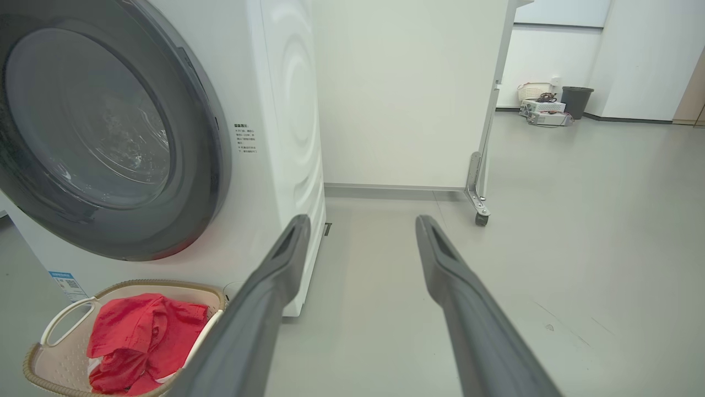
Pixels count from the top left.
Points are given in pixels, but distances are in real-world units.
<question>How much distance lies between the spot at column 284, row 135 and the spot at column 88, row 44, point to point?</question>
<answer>approximately 29.5 centimeters</answer>
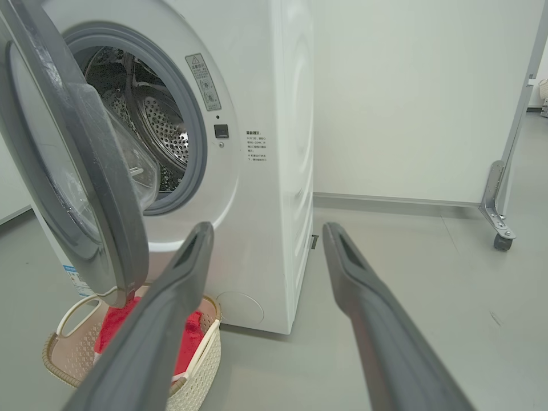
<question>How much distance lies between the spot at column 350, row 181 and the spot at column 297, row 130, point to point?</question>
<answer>approximately 55.6 centimeters</answer>
